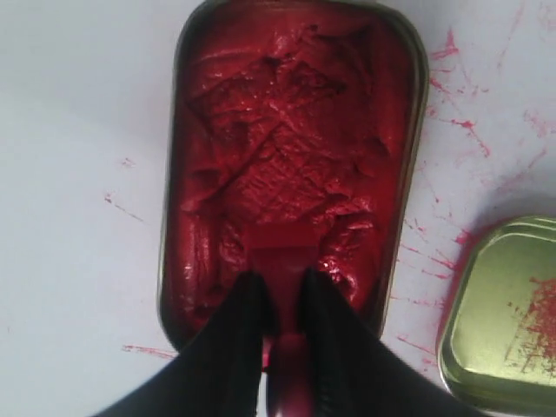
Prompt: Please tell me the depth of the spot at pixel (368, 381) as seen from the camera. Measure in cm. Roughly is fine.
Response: 7

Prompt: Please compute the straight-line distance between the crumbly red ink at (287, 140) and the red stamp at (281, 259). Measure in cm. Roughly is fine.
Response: 6

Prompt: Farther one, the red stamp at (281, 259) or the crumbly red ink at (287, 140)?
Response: crumbly red ink

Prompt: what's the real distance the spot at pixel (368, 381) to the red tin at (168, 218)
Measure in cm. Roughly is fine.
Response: 11

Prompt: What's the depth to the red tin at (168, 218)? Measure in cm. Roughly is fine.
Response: 16

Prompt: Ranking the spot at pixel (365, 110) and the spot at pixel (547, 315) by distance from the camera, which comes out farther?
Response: spot at pixel (547, 315)

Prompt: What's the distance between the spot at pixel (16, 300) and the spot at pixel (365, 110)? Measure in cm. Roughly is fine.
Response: 16

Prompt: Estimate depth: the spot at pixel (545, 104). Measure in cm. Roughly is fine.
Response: 17

